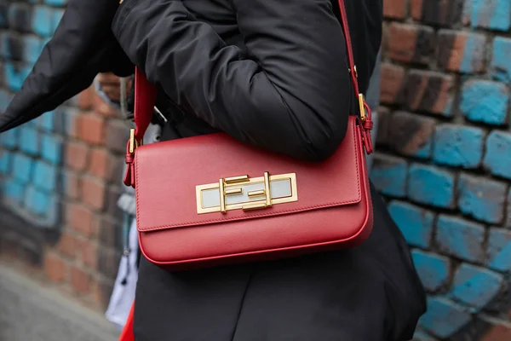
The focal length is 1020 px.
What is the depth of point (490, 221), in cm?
153.1
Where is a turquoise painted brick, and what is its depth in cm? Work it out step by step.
Position in the image: (475, 286)
Endpoints: (452, 286), (502, 286)
Size in pixels = 502 − 452 = 50 px
Actual size ≈ 7.6 cm
Distance = focal length × actual size / size in pixels = 1020 × 7.6 / 50 = 155.0 cm
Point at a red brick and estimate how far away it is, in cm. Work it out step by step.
Position in the image: (427, 92)
Endpoints: (404, 87), (452, 97)
Size in pixels = √((452 − 404)² + (97 − 87)²) = 49 px
Actual size ≈ 7.7 cm
Distance = focal length × actual size / size in pixels = 1020 × 7.7 / 49 = 160.3 cm
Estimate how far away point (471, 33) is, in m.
1.51
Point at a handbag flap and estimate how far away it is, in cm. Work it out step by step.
Position in the image: (224, 172)
Endpoints: (137, 187), (364, 174)
Size in pixels = √((364 − 137)² + (187 − 174)²) = 227 px
Actual size ≈ 26.7 cm
Distance = focal length × actual size / size in pixels = 1020 × 26.7 / 227 = 120.0 cm
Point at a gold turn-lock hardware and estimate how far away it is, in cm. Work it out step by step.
Position in the image: (246, 193)
Endpoints: (197, 199), (295, 187)
Size in pixels = √((295 − 197)² + (199 − 187)²) = 99 px
Actual size ≈ 11.6 cm
Distance = focal length × actual size / size in pixels = 1020 × 11.6 / 99 = 119.5 cm
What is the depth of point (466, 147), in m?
1.55
